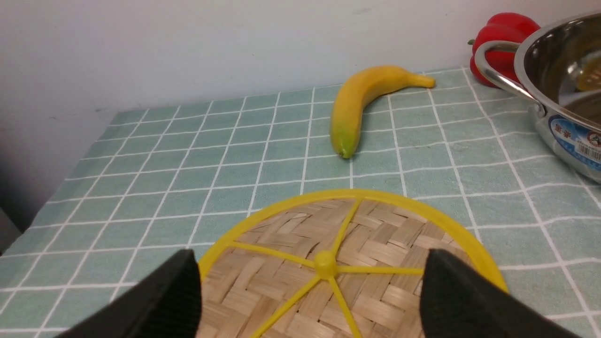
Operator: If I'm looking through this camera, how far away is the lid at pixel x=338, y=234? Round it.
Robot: approximately 12 inches
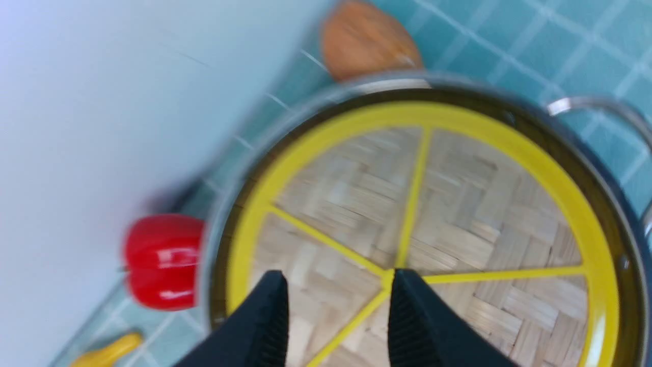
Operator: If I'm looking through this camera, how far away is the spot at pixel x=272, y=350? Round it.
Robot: approximately 4 inches
